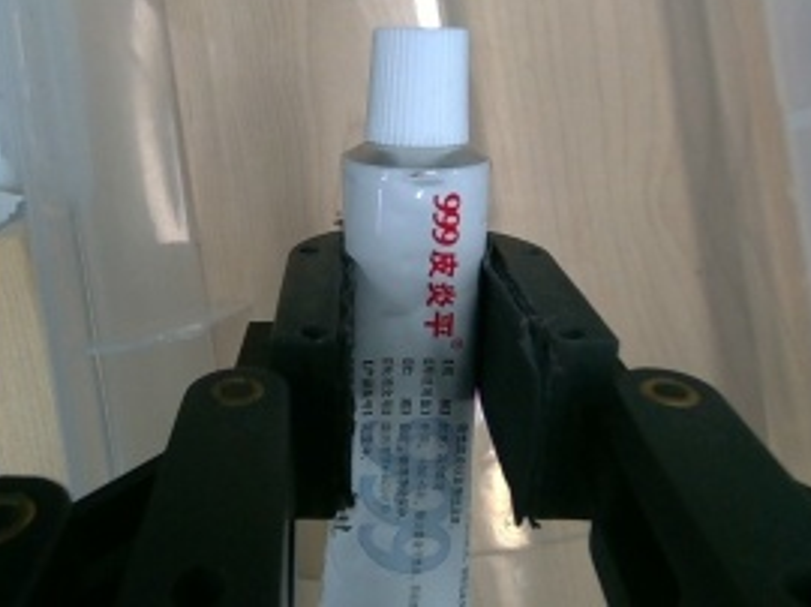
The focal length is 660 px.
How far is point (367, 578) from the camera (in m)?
0.10
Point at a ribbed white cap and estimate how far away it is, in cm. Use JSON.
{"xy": [416, 82], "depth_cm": 9.0}
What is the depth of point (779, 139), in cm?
21.5
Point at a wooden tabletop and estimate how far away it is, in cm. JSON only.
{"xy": [563, 67], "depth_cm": 21.2}
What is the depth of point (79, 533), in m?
0.06
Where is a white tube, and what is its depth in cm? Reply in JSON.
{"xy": [413, 292], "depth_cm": 9.0}
